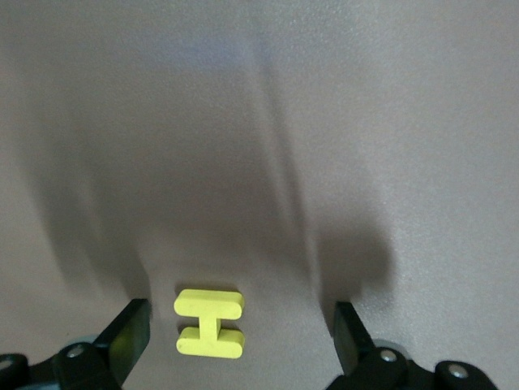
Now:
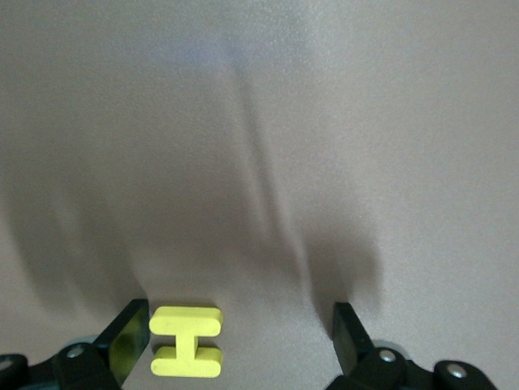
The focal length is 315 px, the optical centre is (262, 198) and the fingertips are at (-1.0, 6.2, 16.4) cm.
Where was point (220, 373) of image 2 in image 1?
[241, 354]
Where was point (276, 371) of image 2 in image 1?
[297, 355]
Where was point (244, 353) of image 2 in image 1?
[265, 336]
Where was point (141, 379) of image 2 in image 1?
[168, 356]
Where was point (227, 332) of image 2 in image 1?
[249, 316]
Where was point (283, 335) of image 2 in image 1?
[304, 320]
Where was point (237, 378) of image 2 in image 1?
[259, 360]
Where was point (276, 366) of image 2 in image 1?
[297, 350]
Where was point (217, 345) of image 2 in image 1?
[239, 328]
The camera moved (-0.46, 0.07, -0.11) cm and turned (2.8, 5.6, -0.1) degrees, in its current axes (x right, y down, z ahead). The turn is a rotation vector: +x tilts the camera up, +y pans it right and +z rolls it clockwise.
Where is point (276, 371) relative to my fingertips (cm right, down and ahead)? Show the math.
In image 1: (297, 355)
Lens distortion: small
Corrected for the turn = (297, 355) rotated by (-2.8, -5.6, 0.1) degrees = (266, 374)
Shift in x = 266 − 276 = -10 px
Pixels from centre = 266 − 262 = 4 px
Depth = (focal length × move right − pixels from centre × move ahead) / shift = (315 × (-0.46) − 4 × (-0.11)) / (-10) = (-144.9 − (-0.44)) / (-10) = -144.46 / (-10) = 14.4 cm
Right of the camera = (x − centre x) × depth / focal length = (276 − 262) × 14.4 / 315 = 0.6 cm
Down from the camera = (y − centre y) × depth / focal length = (371 − 198) × 14.4 / 315 = 7.9 cm
From the fingertips = (right, down, depth) − fingertips = (0.6, 7.9, 14.4) − (-1.0, 6.2, 16.4) = (1.6, 1.7, -2.0) cm
Between the fingers? maybe
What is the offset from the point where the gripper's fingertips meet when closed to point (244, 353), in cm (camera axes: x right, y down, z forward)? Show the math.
In image 1: (265, 336)
Lens distortion: small
Corrected for the turn = (265, 336) rotated by (-2.8, -5.6, 0.1) degrees = (234, 355)
Shift in x = 234 − 244 = -10 px
Pixels from centre = 234 − 262 = -28 px
Depth = (focal length × move right − pixels from centre × move ahead) / shift = (315 × (-0.46) − (-28) × (-0.11)) / (-10) = (-144.9 − 3.08) / (-10) = -147.98 / (-10) = 14.8 cm
Right of the camera = (x − centre x) × depth / focal length = (244 − 262) × 14.8 / 315 = -0.8 cm
Down from the camera = (y − centre y) × depth / focal length = (353 − 198) × 14.8 / 315 = 7.3 cm
From the fingertips = (right, down, depth) − fingertips = (-0.8, 7.3, 14.8) − (-1.0, 6.2, 16.4) = (0.2, 1.1, -1.6) cm
Between the fingers? yes
